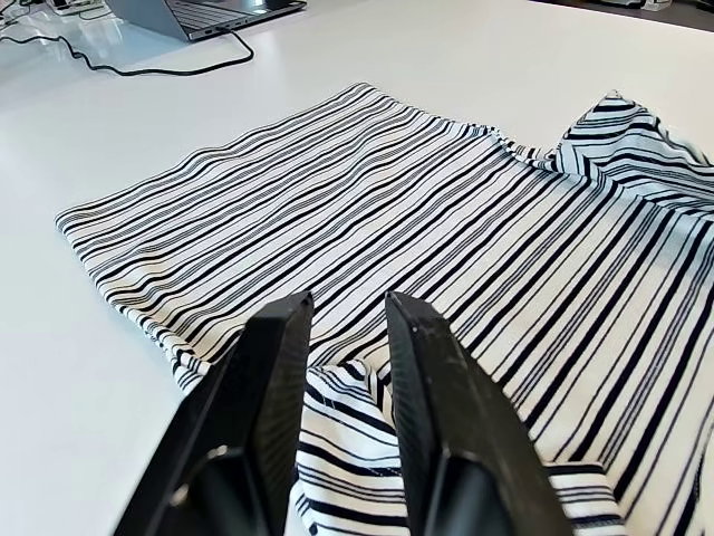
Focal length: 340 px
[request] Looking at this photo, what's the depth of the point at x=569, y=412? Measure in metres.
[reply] 0.148
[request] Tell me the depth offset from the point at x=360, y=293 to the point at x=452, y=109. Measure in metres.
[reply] 0.143
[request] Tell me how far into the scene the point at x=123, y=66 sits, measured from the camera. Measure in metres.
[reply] 0.464
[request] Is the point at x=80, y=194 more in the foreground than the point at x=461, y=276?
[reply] no
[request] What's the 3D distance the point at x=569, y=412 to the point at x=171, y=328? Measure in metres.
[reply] 0.203
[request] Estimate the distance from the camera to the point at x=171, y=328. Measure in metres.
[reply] 0.188
